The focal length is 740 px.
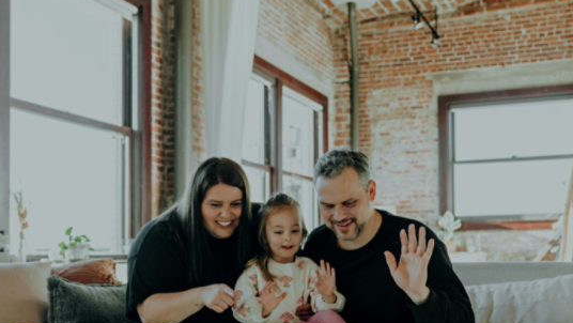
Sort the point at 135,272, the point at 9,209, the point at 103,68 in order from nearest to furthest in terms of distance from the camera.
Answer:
the point at 135,272
the point at 9,209
the point at 103,68

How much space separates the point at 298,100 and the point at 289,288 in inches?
250

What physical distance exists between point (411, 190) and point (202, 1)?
15.3ft

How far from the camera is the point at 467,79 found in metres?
9.35

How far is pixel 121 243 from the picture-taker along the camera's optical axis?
18.1 feet

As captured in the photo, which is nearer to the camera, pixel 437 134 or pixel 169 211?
pixel 169 211

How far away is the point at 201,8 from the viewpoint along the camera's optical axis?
5697 mm

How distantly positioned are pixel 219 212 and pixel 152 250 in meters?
0.28

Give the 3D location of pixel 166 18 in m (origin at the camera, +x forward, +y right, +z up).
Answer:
(6.07, -0.99, 1.17)

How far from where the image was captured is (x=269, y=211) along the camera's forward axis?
2.74 m

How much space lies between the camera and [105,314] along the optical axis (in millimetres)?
2899

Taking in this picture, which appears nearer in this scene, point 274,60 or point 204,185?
point 204,185

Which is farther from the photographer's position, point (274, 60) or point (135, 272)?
point (274, 60)

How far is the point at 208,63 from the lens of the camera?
18.5ft

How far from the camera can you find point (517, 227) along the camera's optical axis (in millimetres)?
8993

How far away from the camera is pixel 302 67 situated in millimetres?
8758

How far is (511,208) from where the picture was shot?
911 centimetres

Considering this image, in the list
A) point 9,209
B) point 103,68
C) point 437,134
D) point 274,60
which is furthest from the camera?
point 437,134

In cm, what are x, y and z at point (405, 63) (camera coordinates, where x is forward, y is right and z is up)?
(958, 152, 124)

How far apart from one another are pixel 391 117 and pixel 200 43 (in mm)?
4191

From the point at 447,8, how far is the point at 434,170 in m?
2.01

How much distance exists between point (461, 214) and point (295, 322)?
6.97 metres

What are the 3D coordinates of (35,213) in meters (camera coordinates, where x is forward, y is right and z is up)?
(4.68, -1.62, -0.33)
